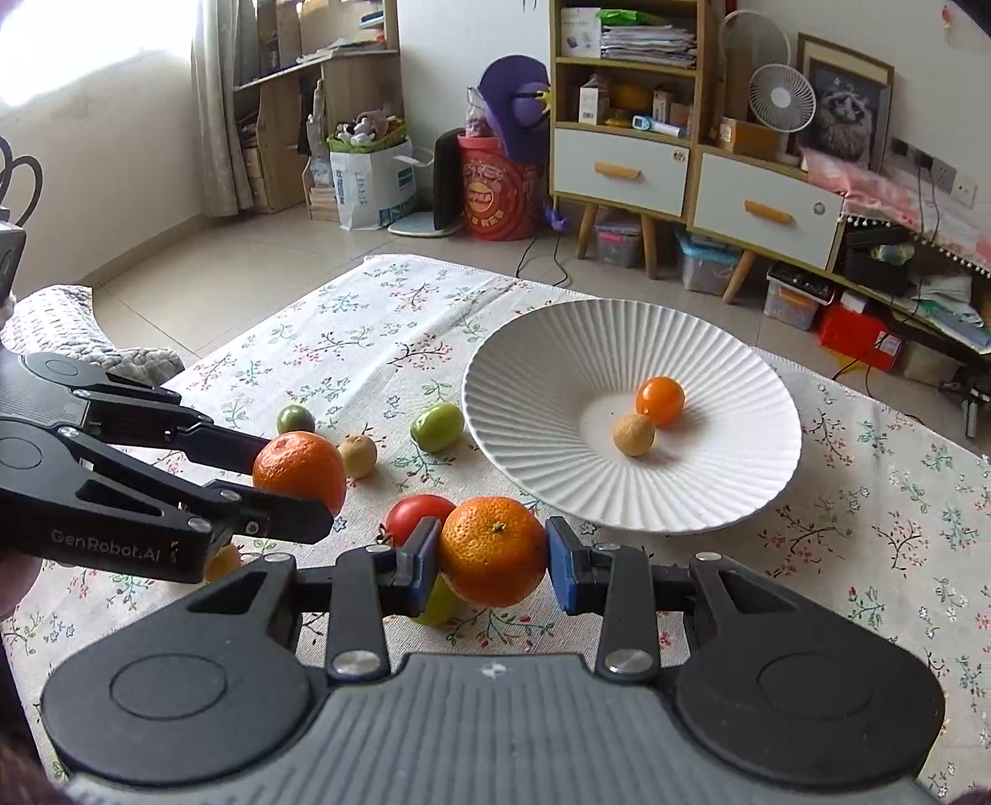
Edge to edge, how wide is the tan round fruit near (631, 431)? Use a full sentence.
To fit around the tan round fruit near (631, 431), the fingers should spread 2.5cm.
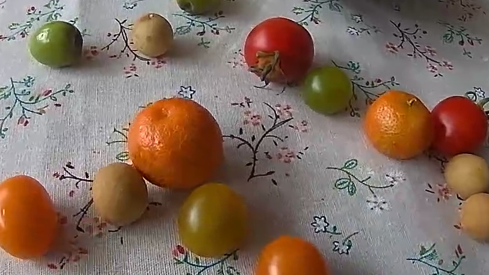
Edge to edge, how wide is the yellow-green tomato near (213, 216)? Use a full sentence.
To fit around the yellow-green tomato near (213, 216), the fingers should spread 2.9cm.
